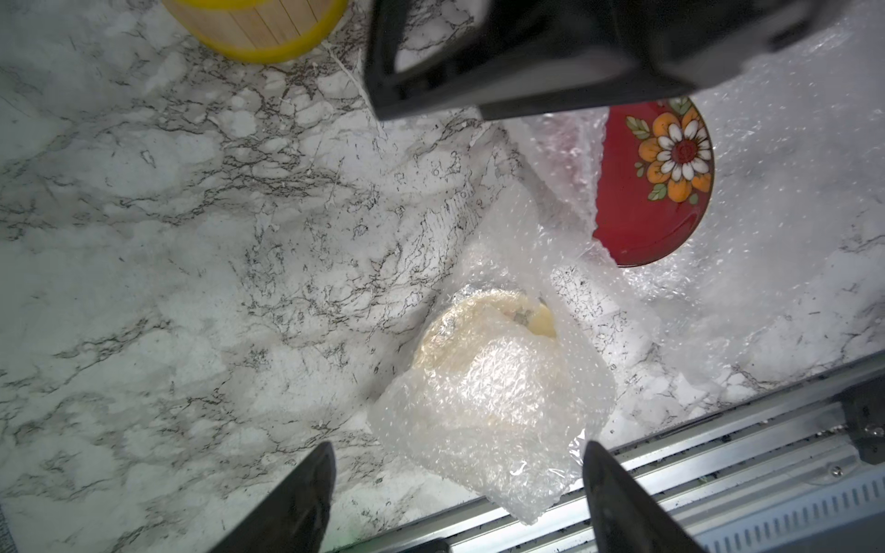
Is the gap between the fingertips and the red plate seen at [656, 181] smaller than 20 inches? True or false?

True

how should u move the fingers to reach the yellow steamer basket seen at [259, 31] (side, height, depth)
A rough figure will do. Reply in plain English.

The TCP reaches the yellow steamer basket seen at [259, 31] after a tool-frame translation of 6 inches to the left, 6 inches up and 9 inches forward.

Quick one: fingertip distance to the bubble wrap seen at [505, 388]? A rough figure will do. Reply in plain English.

The Euclidean distance from the gripper fingertips to the bubble wrap seen at [505, 388] is 6 inches.

